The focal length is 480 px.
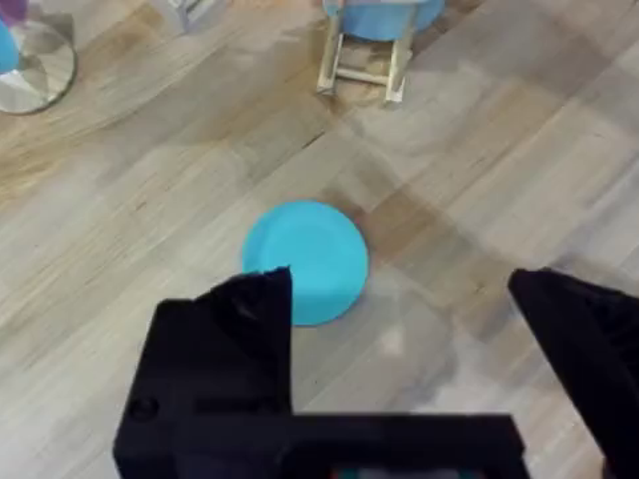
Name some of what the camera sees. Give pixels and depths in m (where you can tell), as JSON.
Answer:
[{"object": "teal-blue plate", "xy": [305, 261], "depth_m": 0.445}, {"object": "clear stand", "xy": [40, 81]}]

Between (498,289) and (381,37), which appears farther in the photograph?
(381,37)

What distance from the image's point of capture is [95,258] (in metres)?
0.435

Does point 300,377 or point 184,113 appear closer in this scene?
point 300,377

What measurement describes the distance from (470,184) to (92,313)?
14.73 inches

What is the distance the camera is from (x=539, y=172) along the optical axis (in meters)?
0.488

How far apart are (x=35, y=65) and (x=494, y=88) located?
459mm

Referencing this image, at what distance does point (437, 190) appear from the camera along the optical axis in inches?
18.72

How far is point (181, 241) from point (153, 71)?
0.179 meters

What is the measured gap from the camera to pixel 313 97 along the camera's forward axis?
0.488 m

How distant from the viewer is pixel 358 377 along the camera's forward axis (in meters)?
0.431

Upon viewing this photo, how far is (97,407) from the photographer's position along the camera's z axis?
16.04 inches

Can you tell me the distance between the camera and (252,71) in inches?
19.24

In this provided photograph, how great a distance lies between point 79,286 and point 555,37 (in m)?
0.538

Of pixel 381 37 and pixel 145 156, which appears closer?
pixel 145 156

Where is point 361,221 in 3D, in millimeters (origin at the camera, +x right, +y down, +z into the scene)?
(39, -17, 463)

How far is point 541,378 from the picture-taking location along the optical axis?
1.453 ft

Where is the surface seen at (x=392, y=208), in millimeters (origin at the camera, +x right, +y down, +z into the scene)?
(69, -30, 468)
